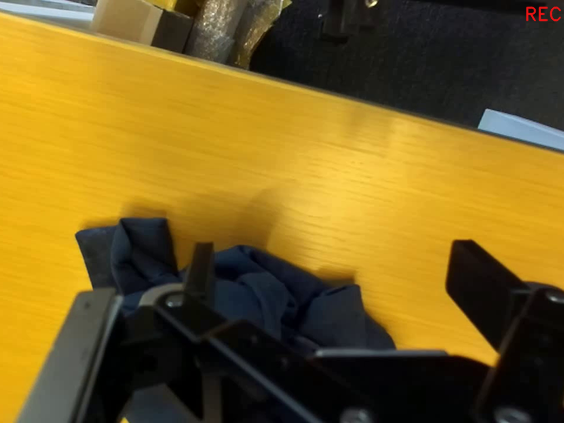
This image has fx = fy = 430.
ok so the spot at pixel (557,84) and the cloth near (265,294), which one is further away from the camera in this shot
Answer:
The spot at pixel (557,84)
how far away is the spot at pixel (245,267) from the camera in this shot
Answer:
280 mm
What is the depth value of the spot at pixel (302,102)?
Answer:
259 mm
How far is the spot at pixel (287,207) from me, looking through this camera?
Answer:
282 mm
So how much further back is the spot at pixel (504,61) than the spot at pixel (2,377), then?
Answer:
569 mm
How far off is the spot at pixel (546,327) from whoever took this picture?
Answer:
100 mm
